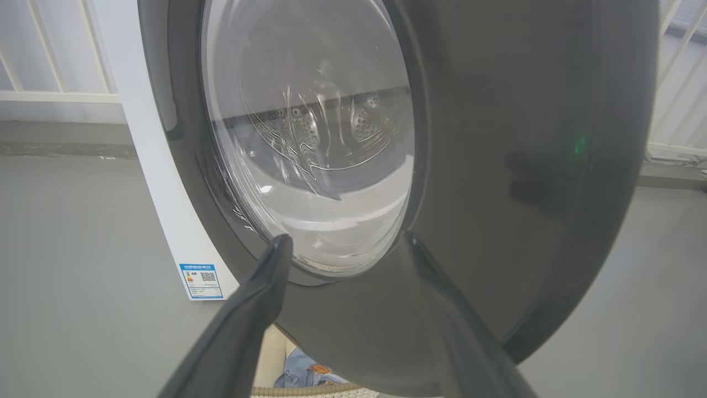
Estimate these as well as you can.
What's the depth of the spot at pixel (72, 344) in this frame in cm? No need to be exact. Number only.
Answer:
50
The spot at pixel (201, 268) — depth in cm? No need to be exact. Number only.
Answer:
54
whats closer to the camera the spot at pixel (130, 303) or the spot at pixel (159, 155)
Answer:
spot at pixel (159, 155)
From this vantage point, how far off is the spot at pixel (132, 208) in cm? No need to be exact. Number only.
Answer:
87
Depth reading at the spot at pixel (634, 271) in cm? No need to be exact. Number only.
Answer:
84
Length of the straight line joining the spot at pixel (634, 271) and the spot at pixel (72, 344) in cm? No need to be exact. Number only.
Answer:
150
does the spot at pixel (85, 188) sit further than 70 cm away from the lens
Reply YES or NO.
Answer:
YES.
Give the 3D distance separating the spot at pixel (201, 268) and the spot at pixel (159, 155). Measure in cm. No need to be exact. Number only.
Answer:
25
